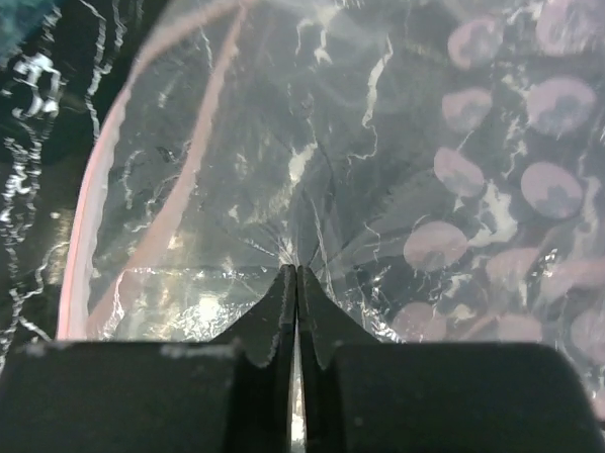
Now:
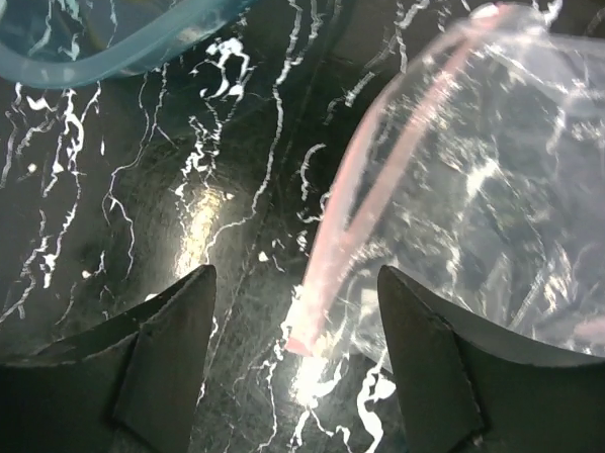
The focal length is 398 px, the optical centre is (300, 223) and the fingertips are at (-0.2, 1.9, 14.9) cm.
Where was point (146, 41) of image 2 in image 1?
out of view
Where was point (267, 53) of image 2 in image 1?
[77, 65]
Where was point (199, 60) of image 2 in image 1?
[8, 79]
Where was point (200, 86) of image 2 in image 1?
[14, 107]
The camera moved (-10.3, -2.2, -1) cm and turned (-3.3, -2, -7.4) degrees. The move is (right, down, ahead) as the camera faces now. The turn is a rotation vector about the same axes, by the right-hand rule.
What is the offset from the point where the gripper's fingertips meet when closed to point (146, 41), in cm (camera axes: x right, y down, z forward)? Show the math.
In image 1: out of view, so can't triangulate
Estimated depth ≈ 20.0 cm
Right of the camera ≈ -7.9 cm
Down from the camera ≈ -9.3 cm
Offset = (right, down, depth) - fingertips = (-7.9, -9.3, 20.0) - (-0.2, 1.9, 14.9) = (-7.7, -11.2, 5.1) cm
Is that point where the fingertips would close? no
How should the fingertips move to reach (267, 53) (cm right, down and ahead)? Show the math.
In image 1: (77, 65)
Lens distortion: small
With the camera's turn undone = (77, 65) rotated by (3.3, 2, 7.4) degrees = (113, 14)
Disparity in x = 113 - 267 = -154 px
Pixels from centre = 113 - 300 = -187 px
Depth = (focal length · move right - pixels from centre · move ahead) / disparity = (398 · (-10.3) - (-187) · (-1)) / (-154) = (-4099.4 - 187) / (-154) = -4286.4 / (-154) = 27.8 cm
Right of the camera ≈ -2.3 cm
Down from the camera ≈ -12.1 cm
Offset = (right, down, depth) - fingertips = (-2.3, -12.1, 27.8) - (-0.2, 1.9, 14.9) = (-2.1, -14.0, 12.9) cm
Is that point where the fingertips would close? no
